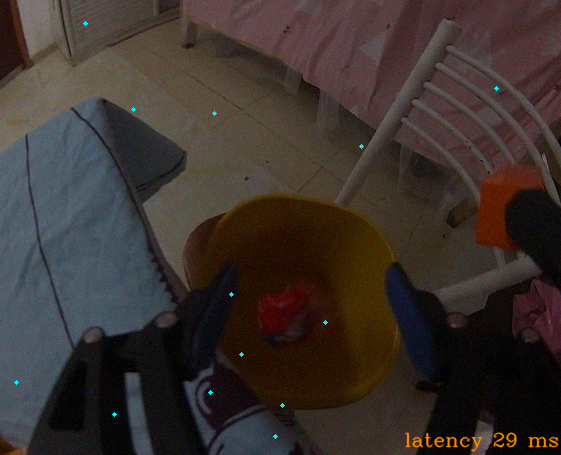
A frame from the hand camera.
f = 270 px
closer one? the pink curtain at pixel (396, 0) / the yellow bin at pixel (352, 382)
Looks like the yellow bin.

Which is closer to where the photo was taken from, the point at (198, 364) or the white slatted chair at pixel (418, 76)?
Should be the point at (198, 364).

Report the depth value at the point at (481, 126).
Looks like 27.1 centimeters.

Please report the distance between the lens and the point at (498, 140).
It's roughly 25.7 centimeters from the lens.

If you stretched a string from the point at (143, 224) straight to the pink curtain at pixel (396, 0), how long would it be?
~107.9 centimeters

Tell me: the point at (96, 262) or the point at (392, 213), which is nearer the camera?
The nearer one is the point at (96, 262).

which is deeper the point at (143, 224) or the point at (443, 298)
The point at (443, 298) is deeper.

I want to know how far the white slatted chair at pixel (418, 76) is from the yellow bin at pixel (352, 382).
40.9 centimeters

